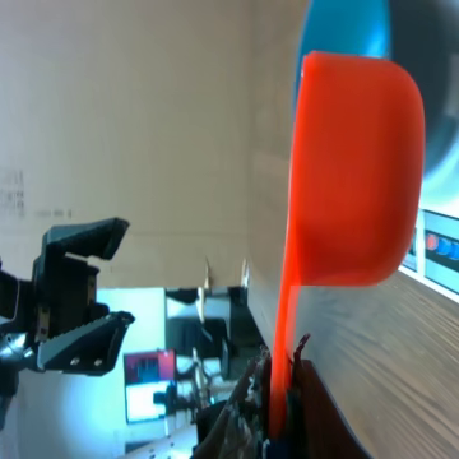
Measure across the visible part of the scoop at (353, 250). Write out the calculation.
Real size ≈ 2.7 cm
Opposite edges: (286, 244), (403, 255)
Apparent size = √((403 - 286)² + (255 - 244)²) = 118 px
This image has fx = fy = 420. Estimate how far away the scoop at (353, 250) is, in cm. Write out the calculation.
Depth = focal length · real size / apparent size = 420 · 2.7 / 118 = 9.6 cm
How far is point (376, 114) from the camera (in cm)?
9.3
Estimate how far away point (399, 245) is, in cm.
9.5
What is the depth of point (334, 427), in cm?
6.3
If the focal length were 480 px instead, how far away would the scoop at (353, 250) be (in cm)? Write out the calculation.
Depth = focal length · real size / apparent size = 480 · 2.7 / 118 = 11.0 cm
